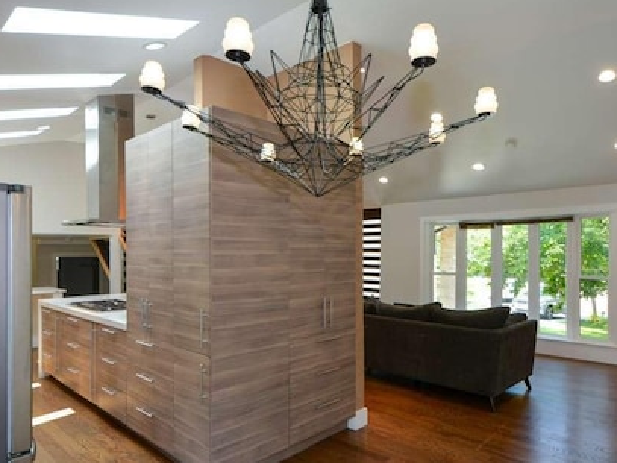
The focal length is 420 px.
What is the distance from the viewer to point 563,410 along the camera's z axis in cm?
370

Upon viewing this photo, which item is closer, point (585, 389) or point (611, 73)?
point (611, 73)

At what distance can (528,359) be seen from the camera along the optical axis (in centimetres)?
426

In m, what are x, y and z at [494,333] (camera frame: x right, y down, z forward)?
(1.71, 0.93, 3.75)

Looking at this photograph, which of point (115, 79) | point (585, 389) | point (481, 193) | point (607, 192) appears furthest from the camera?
point (481, 193)

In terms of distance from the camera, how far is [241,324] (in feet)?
8.36

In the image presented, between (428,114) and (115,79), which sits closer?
(115,79)

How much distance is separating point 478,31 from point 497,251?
4.21m

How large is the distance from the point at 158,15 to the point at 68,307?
117 inches

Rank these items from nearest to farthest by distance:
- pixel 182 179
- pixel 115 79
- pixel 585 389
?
pixel 182 179
pixel 115 79
pixel 585 389

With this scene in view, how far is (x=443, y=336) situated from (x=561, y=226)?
310cm

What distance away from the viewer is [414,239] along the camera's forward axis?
7.22 meters

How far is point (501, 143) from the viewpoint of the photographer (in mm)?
4938

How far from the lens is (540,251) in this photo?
6.01 m

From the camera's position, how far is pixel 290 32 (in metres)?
2.97

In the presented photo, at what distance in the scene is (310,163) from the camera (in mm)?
2843

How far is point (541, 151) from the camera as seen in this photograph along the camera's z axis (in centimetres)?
491

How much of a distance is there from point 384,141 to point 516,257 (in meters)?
2.88

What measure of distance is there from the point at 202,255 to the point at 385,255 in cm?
556

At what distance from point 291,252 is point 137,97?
246 cm

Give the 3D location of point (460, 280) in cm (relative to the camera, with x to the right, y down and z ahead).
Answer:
(253, 81, 687)

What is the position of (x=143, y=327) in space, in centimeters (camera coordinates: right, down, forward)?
(-113, 66, 299)

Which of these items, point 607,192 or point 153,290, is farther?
point 607,192
